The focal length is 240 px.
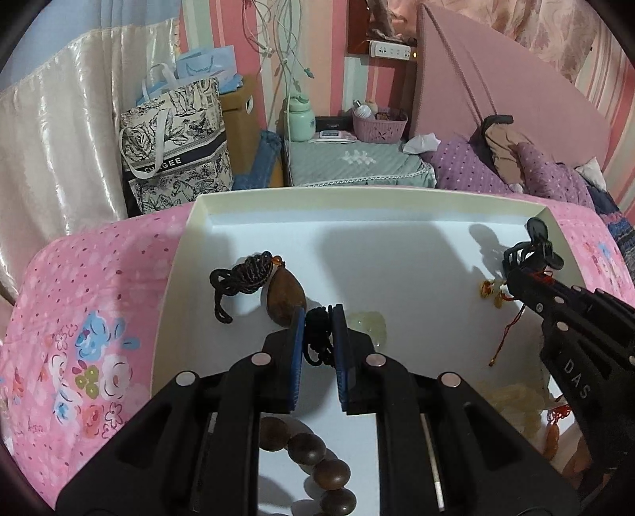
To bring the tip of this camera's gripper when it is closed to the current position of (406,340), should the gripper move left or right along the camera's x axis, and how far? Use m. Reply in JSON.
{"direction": "right", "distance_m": 0.056}

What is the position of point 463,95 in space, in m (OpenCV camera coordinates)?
(0.532, -0.574, 0.638)

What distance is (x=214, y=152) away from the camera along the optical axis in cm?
48.7

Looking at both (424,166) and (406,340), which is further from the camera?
(424,166)

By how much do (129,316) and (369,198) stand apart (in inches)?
7.81

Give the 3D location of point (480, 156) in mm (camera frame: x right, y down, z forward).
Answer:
(616, -363, 723)

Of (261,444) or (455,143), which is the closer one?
(261,444)

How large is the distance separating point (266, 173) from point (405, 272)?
0.650 m

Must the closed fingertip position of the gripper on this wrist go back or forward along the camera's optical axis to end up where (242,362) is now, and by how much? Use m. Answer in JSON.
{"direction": "back", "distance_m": 0.053}

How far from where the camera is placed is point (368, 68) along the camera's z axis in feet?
2.258

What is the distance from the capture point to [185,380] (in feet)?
0.212

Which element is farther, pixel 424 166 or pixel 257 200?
pixel 424 166

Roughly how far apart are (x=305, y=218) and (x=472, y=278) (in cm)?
13.8

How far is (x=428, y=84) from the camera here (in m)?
0.617

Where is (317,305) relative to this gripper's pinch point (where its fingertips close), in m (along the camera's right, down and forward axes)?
(0.000, -0.002, 0.022)

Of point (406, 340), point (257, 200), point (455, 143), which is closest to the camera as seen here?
point (406, 340)

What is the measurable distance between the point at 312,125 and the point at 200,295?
0.807 meters

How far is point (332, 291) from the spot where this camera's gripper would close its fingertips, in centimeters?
3.0

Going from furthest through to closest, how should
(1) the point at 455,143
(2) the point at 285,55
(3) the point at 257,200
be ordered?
(1) the point at 455,143, (2) the point at 285,55, (3) the point at 257,200

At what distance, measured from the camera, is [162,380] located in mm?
98

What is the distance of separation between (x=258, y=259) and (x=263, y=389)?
0.094 meters

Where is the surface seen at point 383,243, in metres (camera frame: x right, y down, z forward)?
(0.050, -0.007, 0.178)

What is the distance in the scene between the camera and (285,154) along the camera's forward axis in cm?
80.6

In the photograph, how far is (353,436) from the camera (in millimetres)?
108

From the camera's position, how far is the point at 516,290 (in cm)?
12.1

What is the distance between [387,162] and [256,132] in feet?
1.527

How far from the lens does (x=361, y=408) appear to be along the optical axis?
66 millimetres
